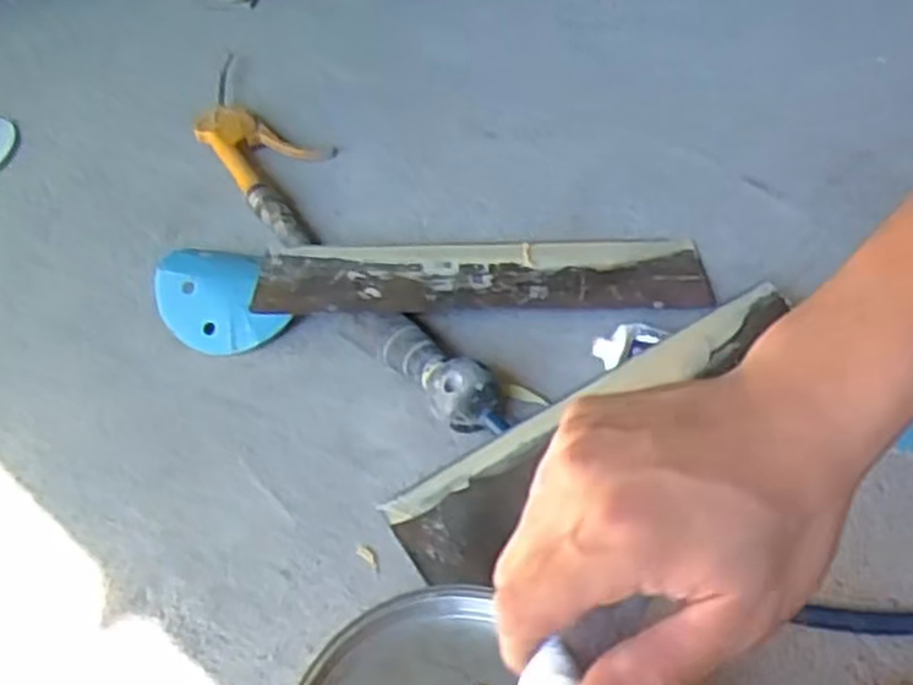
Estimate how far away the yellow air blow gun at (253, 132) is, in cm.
81.3
